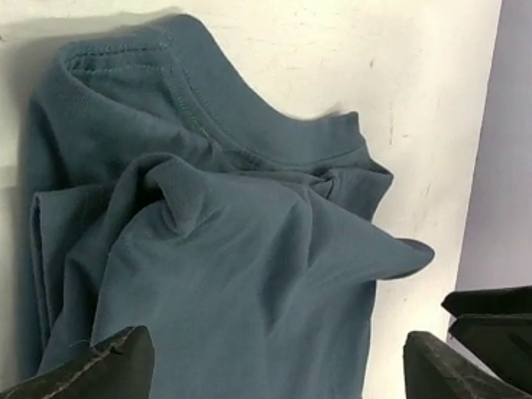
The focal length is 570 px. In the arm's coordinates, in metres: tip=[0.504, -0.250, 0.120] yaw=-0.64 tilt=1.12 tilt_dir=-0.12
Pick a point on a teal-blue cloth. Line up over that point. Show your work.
Teal-blue cloth: at (201, 216)
Going straight down, the gripper lands at: (72, 283)
Offset right in the picture ≈ 0.035 m
Offset up in the picture ≈ 0.017 m
Picture right, in the arm's axes = (cos(yaw), sin(yaw)) = (cos(-0.64), sin(-0.64)) = (0.802, -0.597)
Picture up, in the arm's axes = (-sin(yaw), cos(yaw)) = (0.597, 0.802)
Move = offset right × picture right + offset up × picture up = 0.035 × (0.802, -0.597) + 0.017 × (0.597, 0.802) = (0.038, -0.007) m
Target = tip + move = (0.504, -0.250) + (0.038, -0.007) = (0.542, -0.257) m
Distance to move = √(0.038² + (-0.007)²) = 0.039 m
Already lined up (within 0.02 m)? 0.039 ≥ 0.02, so no
